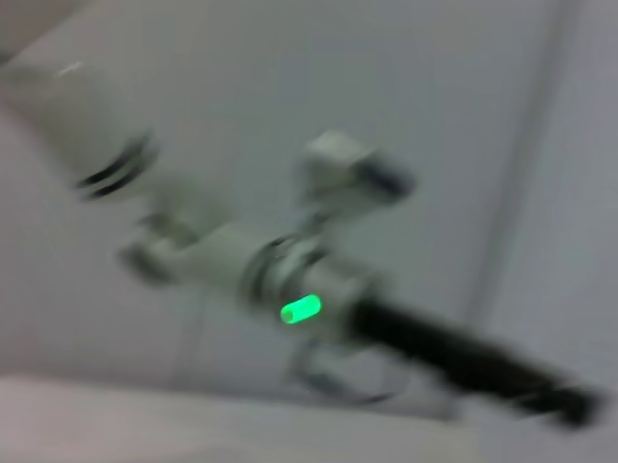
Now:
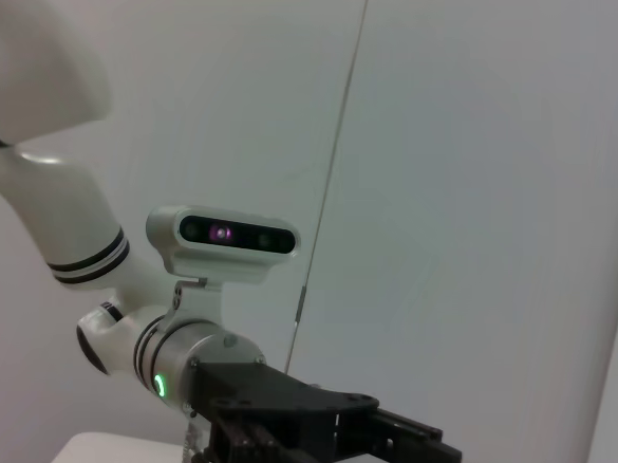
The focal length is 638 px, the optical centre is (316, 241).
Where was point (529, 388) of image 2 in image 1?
[440, 307]
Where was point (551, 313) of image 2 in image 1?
[460, 239]
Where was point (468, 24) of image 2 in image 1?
out of view
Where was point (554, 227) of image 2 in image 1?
[463, 159]
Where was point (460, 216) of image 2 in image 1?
[376, 150]
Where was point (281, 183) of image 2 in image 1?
[201, 121]
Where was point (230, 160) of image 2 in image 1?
[148, 98]
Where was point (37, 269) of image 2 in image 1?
out of view
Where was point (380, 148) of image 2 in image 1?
[298, 85]
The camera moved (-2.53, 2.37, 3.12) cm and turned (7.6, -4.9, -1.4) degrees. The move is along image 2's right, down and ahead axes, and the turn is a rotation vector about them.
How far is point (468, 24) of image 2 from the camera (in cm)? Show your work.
Match in image 1: out of view, so can't triangulate
Depth by eye ≈ 70.7 cm
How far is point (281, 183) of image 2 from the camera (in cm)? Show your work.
Match in image 1: (201, 121)
Lens distortion: small
Corrected for the turn = (201, 121) rotated by (-7.6, 4.9, 1.4) degrees = (260, 206)
Parallax in y = 206 − 183 = 23 px
Pixels from centre = 206 − 241 = -35 px
Depth = (focal length × move down − pixels from centre × move ahead) ÷ parallax = (638 × 2.37 − (-35) × 3.12) ÷ 23 = (1512.06 − (-109.2)) ÷ 23 = 1621.26 ÷ 23 = 70.5 cm
